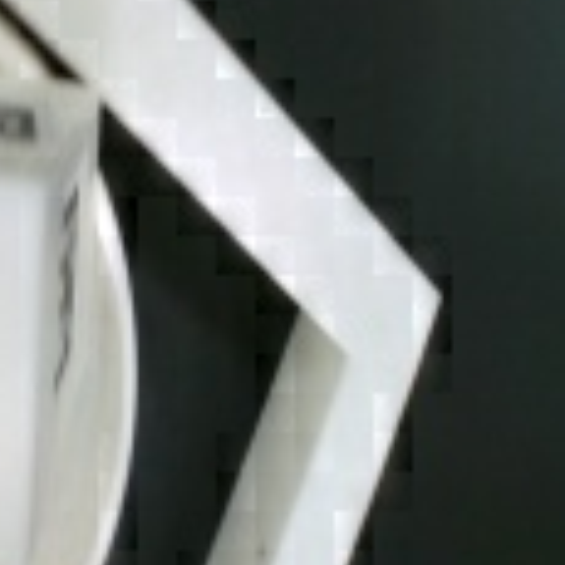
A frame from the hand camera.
**How far is the border rail at 208,85 to the surface at 518,547? Use mm.**
160 millimetres.

**How far is the surface at 12,149 to the surface at 533,302? Use mm.**
191 millimetres.

**How far is the surface at 474,130 to the surface at 100,390? Use mm.**
124 millimetres.

